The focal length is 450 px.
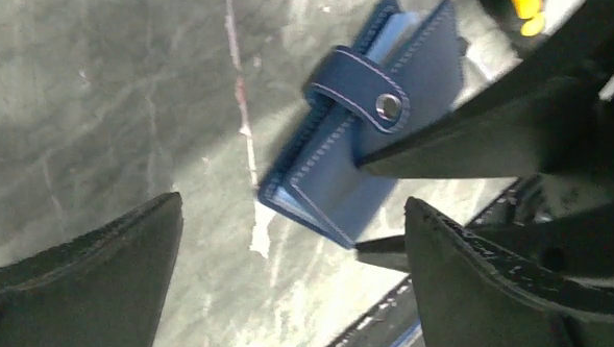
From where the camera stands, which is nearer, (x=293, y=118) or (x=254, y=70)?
(x=254, y=70)

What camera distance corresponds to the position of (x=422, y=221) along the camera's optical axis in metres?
0.124

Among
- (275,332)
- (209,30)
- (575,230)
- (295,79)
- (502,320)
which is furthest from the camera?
(275,332)

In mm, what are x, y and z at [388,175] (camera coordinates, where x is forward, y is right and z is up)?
(198, 36, -1)

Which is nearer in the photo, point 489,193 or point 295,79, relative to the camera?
point 295,79

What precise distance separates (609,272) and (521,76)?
2.67 inches

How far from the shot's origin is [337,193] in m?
0.194

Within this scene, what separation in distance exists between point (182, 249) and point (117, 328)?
7.1cm

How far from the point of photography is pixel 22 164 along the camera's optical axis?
0.120 meters

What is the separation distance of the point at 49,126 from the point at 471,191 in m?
0.301

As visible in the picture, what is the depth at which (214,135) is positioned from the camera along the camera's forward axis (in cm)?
16.0

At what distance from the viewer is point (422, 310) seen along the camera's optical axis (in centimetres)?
12.4

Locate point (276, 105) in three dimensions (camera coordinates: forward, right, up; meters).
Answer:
(0.174, -0.012, 0.026)

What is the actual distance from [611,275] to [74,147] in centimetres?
14.4

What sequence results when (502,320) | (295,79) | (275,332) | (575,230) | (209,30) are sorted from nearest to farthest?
(502,320)
(575,230)
(209,30)
(295,79)
(275,332)

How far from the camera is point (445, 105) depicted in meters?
0.210

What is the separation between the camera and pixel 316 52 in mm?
176

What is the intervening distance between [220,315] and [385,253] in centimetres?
8.2

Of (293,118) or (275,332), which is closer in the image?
(293,118)

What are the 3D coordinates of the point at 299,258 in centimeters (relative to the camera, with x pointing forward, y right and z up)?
(22.7, -0.4, -4.2)

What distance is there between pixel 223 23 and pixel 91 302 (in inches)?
3.66

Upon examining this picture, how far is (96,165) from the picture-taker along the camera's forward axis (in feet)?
0.441

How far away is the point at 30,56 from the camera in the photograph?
0.364 feet
